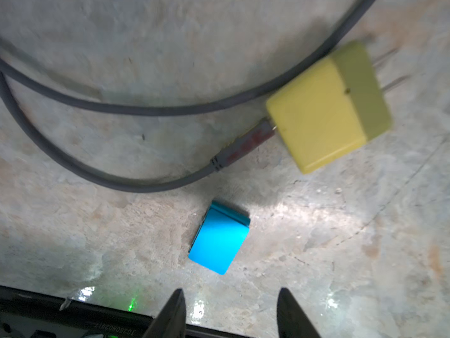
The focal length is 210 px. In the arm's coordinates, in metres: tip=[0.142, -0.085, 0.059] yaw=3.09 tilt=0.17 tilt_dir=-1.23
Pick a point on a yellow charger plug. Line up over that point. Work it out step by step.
Yellow charger plug: pixel (328, 111)
Where the gripper would land: (235, 237)
Gap right in the picture ≈ 0.043 m
Gap up in the picture ≈ 0.073 m
Picture right, in the arm's axes = (cos(yaw), sin(yaw)) = (cos(3.09), sin(3.09)) = (-0.999, 0.052)
Picture up, in the arm's axes = (-sin(yaw), cos(yaw)) = (-0.052, -0.999)
Move = gap right × picture right + gap up × picture up = 0.043 × (-0.999, 0.052) + 0.073 × (-0.052, -0.999) = (-0.047, -0.071) m
Goal = tip + move = (0.142, -0.085) + (-0.047, -0.071) = (0.095, -0.156) m
Length of the move = √((-0.047)² + (-0.071)²) = 0.085 m
Already lined up (within 0.02 m)? 0.085 ≥ 0.02, so no
